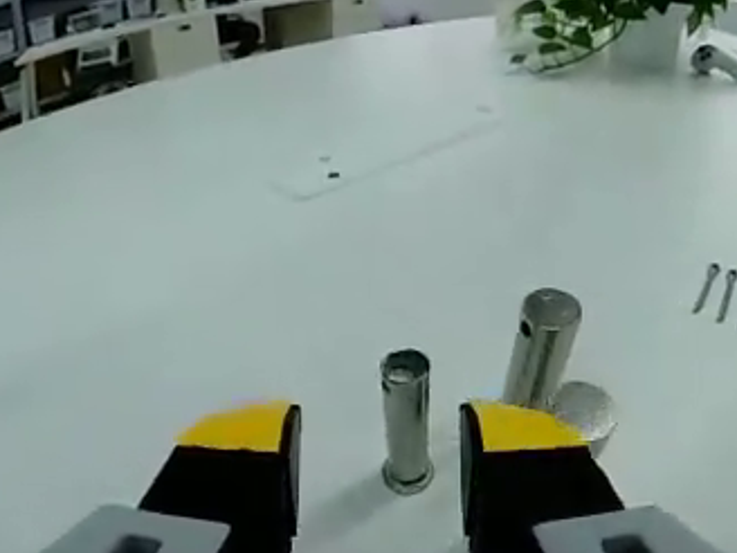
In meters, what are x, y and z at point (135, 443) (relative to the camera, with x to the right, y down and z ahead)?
(-0.097, 0.074, 0.175)

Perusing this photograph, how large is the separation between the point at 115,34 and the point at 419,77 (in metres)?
2.763

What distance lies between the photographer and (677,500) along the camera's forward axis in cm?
13.6

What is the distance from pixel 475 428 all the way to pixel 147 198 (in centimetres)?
34.3

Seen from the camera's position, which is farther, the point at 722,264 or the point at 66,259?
the point at 66,259

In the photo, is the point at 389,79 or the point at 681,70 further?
the point at 681,70

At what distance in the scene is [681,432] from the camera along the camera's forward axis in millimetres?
159

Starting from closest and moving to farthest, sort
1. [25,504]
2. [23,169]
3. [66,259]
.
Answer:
[25,504] < [66,259] < [23,169]

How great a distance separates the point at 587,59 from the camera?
2.375 feet

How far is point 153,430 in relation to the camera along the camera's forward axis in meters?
0.181

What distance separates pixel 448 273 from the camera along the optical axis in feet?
0.860

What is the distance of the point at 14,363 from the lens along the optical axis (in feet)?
0.676

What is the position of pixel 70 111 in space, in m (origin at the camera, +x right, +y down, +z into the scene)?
(-0.506, -0.257, 0.648)

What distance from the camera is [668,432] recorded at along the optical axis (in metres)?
0.161

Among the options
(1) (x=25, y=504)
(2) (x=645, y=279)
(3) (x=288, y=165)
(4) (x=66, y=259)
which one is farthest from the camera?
(3) (x=288, y=165)

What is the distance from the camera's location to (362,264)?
274 millimetres

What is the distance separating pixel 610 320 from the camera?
218mm

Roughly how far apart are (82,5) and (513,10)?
4839 mm

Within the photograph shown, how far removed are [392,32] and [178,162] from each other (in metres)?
0.794

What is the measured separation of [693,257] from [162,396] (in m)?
0.307

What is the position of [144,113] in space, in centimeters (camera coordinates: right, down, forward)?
(-31.7, -21.8, 58.4)

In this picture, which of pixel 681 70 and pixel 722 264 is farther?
pixel 681 70

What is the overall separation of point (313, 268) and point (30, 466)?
0.616 ft
